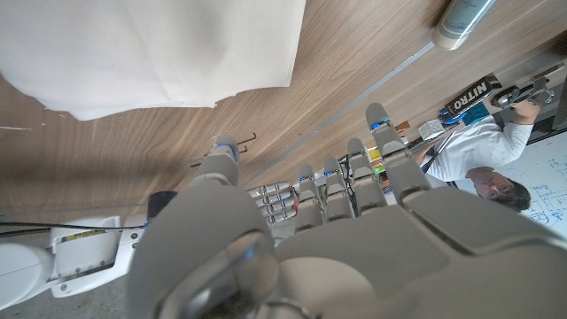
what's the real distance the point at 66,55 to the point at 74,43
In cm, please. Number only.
1.4
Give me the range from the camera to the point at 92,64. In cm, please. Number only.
18.0
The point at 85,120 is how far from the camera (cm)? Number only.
24.6
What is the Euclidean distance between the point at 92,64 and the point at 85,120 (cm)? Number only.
10.5
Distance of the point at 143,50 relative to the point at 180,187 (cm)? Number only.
38.4
